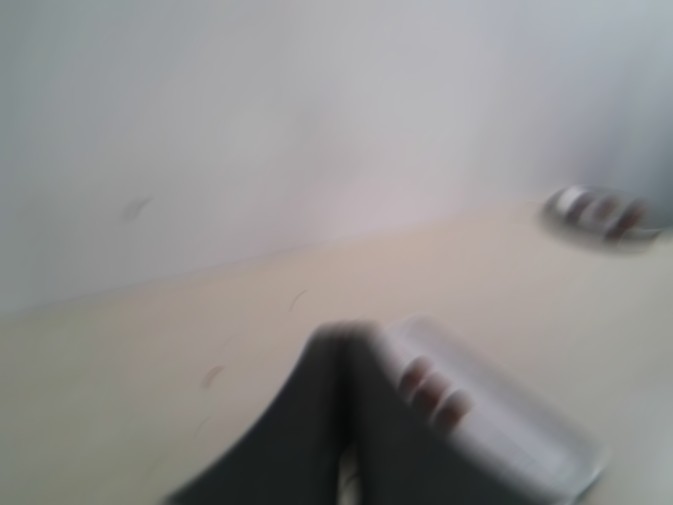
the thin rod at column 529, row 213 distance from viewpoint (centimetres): 99.7
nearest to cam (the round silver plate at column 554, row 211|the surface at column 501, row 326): surface at column 501, row 326
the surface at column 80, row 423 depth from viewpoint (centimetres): 49.8
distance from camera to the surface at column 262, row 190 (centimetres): 72.5
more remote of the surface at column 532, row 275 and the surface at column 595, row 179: surface at column 595, row 179
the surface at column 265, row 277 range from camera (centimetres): 74.3
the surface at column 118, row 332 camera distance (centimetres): 62.0
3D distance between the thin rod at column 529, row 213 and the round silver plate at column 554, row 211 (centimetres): 4.9
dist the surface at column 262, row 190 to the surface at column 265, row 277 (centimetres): 12.6
